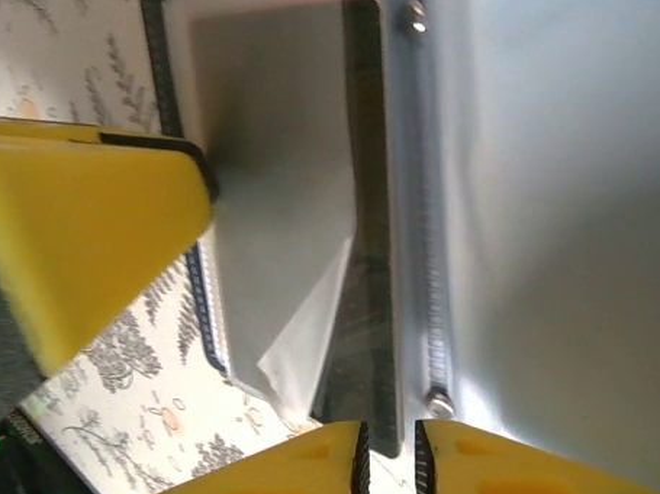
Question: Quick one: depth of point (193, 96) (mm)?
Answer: 137 millimetres

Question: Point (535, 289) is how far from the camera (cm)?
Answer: 9.4 centimetres

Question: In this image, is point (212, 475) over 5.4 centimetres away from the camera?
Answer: yes

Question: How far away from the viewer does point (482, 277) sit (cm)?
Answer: 10.1 centimetres

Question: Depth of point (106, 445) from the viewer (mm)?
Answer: 271 millimetres

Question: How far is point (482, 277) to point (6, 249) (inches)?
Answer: 2.9 inches

